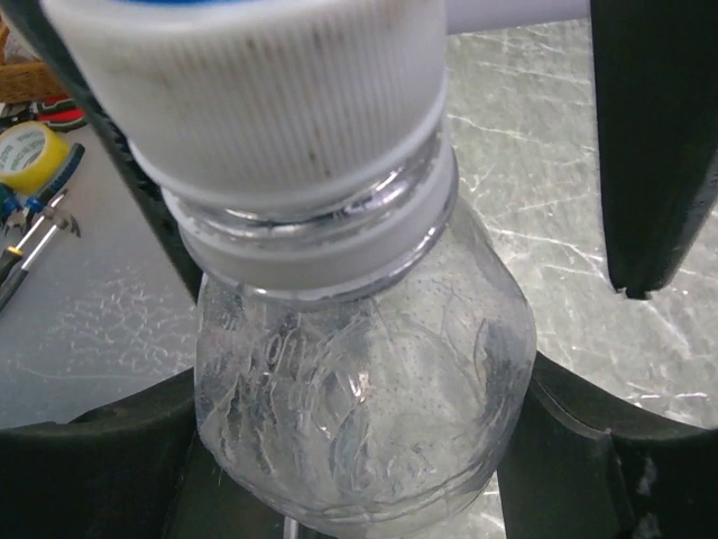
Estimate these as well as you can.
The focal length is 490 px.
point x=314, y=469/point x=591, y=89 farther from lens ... point x=591, y=89
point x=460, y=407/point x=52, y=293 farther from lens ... point x=52, y=293
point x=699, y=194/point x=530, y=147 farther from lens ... point x=530, y=147
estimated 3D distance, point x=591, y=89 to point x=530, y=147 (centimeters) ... 12
